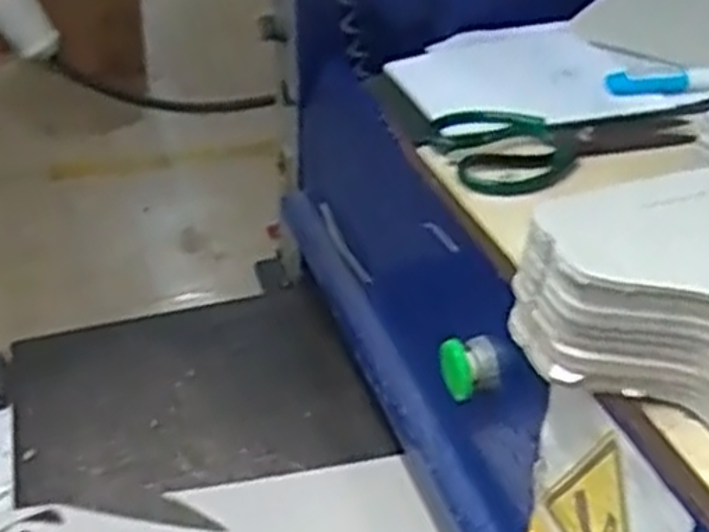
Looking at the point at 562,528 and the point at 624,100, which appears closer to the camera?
the point at 562,528

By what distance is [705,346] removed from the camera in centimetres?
45.9

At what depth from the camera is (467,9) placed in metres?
1.003

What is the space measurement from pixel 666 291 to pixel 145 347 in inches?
26.66

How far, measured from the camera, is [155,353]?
101.3 cm

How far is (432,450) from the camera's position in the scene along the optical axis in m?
0.727

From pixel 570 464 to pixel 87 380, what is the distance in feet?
1.911

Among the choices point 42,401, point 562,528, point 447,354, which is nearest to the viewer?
point 562,528

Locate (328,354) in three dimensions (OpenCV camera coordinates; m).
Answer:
(-0.027, 0.092, 1.009)

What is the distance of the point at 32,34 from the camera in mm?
1057

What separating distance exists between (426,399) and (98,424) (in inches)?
13.37

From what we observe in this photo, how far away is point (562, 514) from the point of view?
553 millimetres

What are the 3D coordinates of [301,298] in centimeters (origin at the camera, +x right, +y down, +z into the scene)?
(-6.1, 3.8, 111.5)

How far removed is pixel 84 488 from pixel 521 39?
23.15 inches

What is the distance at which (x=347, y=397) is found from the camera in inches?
36.65

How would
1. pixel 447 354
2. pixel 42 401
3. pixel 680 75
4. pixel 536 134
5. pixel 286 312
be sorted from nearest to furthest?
pixel 447 354
pixel 536 134
pixel 680 75
pixel 42 401
pixel 286 312

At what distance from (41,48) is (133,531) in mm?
589

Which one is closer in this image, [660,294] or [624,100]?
[660,294]

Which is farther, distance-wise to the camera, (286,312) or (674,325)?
(286,312)

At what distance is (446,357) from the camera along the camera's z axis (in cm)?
61.6

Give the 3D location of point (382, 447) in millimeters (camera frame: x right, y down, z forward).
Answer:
(25, 165, 879)

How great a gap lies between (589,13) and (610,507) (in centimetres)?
62.4

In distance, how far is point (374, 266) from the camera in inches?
33.97
